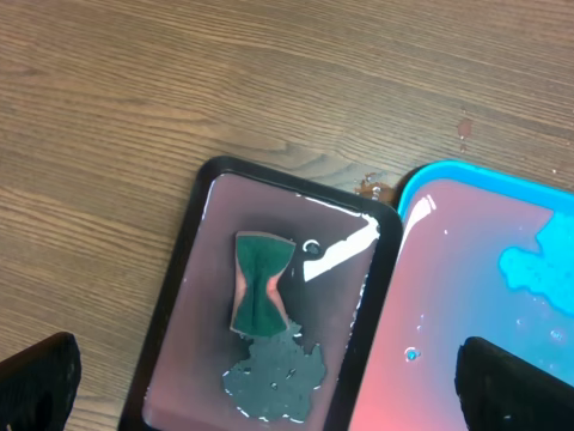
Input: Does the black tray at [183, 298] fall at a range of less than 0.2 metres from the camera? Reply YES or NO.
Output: NO
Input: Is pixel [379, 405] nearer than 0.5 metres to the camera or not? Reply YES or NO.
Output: YES
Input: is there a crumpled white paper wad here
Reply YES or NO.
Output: NO
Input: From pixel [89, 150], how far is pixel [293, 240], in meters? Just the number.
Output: 0.220
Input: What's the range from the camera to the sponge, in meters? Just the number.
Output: 0.348
